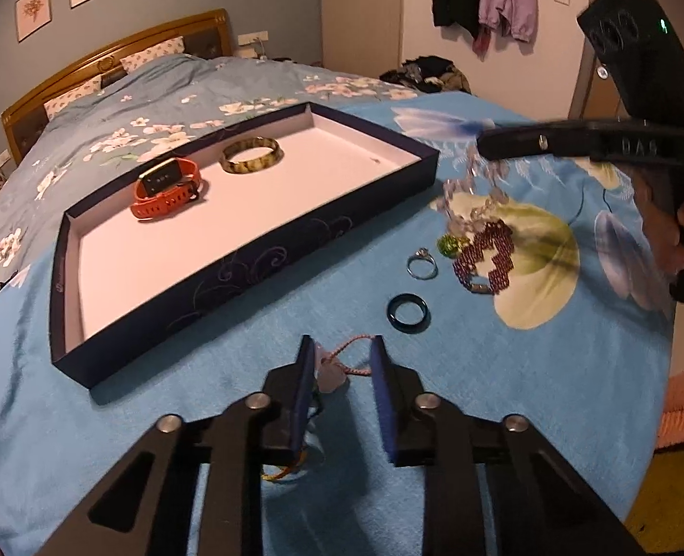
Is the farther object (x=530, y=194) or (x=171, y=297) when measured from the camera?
(x=530, y=194)

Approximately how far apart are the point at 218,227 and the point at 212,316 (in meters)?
0.078

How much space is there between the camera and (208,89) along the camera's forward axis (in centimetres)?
89.9

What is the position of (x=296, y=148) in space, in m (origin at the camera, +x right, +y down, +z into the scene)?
(-0.047, -0.133, 0.281)

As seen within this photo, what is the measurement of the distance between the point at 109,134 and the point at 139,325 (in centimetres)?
78.0

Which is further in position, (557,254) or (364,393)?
(557,254)

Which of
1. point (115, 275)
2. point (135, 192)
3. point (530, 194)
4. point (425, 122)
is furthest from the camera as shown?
point (425, 122)

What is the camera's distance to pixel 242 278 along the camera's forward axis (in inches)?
6.15

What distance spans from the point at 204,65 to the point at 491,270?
1900 millimetres

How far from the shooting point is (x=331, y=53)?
2027mm

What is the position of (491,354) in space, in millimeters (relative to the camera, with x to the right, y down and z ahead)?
(77, 40, 136)

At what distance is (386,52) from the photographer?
1636 millimetres

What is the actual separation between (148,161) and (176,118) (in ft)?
2.040

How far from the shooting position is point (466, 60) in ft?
4.132

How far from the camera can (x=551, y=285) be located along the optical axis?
16.3 centimetres

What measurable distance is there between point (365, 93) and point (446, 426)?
0.854m

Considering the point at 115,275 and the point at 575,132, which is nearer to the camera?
the point at 575,132

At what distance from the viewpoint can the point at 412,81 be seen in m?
1.370

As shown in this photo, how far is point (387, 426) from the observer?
0.077m

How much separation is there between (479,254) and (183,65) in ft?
6.239

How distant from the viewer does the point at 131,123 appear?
61.4 cm

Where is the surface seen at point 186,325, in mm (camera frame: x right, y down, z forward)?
(-86, 27, 147)

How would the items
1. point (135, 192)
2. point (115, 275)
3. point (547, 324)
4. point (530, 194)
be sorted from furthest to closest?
point (530, 194) → point (135, 192) → point (115, 275) → point (547, 324)
